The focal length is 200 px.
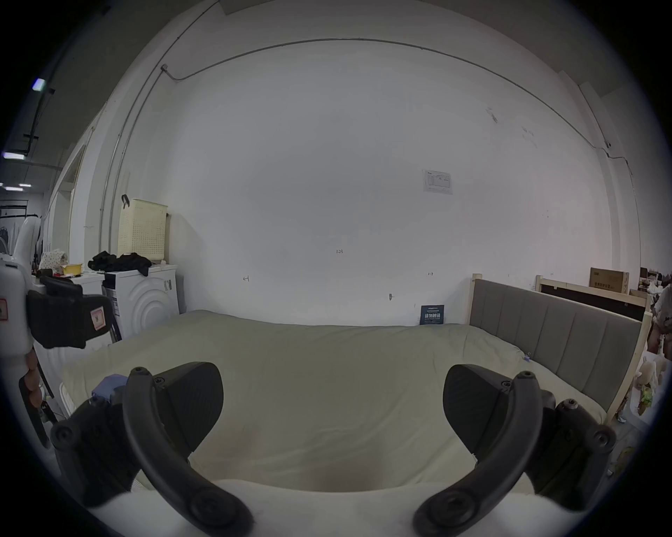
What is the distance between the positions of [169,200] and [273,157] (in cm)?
105.1

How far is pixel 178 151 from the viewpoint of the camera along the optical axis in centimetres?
124.4

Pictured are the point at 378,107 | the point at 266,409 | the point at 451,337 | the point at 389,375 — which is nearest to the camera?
the point at 266,409

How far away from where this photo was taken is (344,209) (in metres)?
1.23

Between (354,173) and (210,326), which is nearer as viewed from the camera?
(210,326)

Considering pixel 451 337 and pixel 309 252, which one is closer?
pixel 451 337

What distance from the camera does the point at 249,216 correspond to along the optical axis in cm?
126.2

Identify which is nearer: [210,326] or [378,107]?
[210,326]

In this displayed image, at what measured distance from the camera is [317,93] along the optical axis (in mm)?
1165

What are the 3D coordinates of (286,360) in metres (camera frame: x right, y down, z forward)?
(-0.206, 0.379, 0.752)

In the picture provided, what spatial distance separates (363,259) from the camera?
1244 mm

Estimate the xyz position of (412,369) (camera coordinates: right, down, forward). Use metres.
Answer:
(0.301, 0.396, 0.686)

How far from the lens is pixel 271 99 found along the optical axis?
118.2 cm

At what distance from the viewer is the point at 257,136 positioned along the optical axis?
121.6 centimetres

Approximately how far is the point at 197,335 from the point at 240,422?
0.67 metres

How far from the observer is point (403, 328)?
3.740 feet

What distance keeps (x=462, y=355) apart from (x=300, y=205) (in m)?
1.25

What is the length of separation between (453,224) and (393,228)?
44.5cm

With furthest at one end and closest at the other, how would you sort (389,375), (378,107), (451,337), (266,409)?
(378,107) > (451,337) > (389,375) > (266,409)

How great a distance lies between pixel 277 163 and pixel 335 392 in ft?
4.52

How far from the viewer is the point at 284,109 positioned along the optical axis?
1188 mm

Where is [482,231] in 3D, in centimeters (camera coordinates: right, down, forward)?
(107.5, -27.1, 118.9)

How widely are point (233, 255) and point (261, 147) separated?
818 mm
